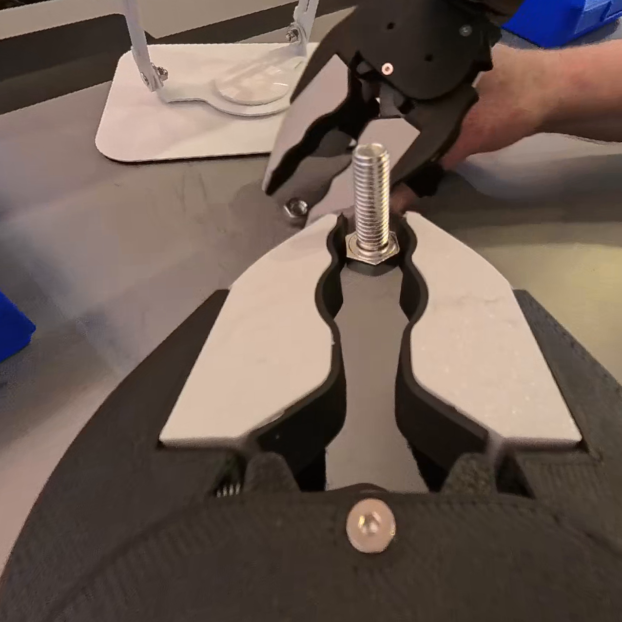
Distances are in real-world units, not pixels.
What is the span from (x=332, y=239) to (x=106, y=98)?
1.042ft

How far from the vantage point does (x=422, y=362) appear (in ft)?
0.24

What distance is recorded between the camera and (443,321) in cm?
8.2

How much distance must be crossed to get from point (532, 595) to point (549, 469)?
0.02 metres

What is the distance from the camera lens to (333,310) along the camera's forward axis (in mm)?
110

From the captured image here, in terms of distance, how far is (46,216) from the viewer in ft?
0.87

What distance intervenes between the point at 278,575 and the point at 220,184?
262 millimetres

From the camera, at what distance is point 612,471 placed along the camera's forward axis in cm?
5.6

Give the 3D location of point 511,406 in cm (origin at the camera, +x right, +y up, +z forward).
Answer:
(3.5, -1.6, 6.6)

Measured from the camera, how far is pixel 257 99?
1.007 ft

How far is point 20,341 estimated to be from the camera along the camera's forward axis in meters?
0.22

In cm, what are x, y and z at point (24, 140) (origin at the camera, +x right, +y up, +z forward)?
(-20.2, 12.6, 30.3)

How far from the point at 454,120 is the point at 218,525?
0.19 meters

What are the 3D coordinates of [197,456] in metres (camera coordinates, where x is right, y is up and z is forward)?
(-0.016, -0.021, 0.068)

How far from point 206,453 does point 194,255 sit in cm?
19.5

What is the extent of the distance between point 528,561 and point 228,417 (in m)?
0.05

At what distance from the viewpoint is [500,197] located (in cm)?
26.2

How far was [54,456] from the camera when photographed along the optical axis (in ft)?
0.65
